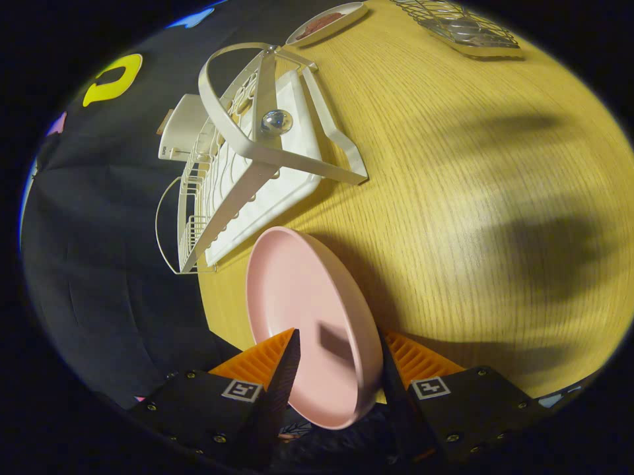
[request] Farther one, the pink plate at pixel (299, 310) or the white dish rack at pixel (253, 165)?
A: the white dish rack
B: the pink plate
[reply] B
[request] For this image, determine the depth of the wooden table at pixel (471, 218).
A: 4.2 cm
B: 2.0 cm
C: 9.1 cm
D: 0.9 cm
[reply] C
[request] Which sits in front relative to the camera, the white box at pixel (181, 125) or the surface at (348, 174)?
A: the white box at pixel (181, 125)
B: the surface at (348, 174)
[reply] B
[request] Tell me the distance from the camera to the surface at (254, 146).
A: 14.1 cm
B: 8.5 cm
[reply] B
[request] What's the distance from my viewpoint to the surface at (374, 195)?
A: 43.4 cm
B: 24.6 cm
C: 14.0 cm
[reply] C
